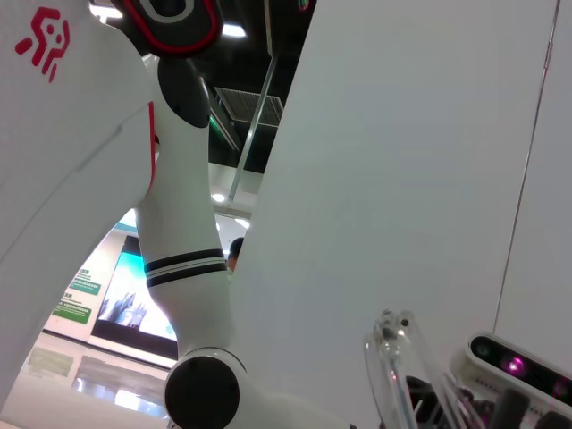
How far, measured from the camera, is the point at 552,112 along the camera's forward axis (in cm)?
81.7

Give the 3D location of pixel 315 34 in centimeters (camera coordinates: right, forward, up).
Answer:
(4.1, 93.2, 31.3)

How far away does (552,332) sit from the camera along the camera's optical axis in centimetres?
72.6

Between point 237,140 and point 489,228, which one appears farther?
point 237,140

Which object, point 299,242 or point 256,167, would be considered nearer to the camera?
point 299,242

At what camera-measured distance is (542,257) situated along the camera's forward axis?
758 millimetres

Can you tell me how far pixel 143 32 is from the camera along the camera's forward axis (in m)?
0.288

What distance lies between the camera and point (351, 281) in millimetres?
809

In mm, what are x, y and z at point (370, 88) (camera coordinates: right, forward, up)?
(128, 885, 210)

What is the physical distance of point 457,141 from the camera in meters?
0.831

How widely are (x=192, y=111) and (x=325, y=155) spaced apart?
1.462ft

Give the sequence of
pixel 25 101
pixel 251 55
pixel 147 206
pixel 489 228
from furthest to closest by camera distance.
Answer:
pixel 251 55 > pixel 489 228 > pixel 147 206 > pixel 25 101

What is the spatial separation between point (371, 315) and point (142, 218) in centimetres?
43.6

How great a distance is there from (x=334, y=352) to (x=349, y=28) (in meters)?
0.535

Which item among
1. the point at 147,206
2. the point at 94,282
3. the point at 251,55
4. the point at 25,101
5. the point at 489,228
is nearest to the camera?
the point at 25,101

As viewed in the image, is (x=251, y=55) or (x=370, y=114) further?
(x=251, y=55)

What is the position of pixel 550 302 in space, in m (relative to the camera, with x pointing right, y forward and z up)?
(0.349, 0.738, -0.116)

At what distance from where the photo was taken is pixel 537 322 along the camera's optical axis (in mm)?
734

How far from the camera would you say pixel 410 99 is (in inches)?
34.12

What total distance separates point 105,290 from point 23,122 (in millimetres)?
5909

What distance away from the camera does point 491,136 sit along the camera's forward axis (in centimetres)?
82.2

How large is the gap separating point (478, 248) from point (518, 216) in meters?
0.075

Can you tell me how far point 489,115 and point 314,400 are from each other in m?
0.499
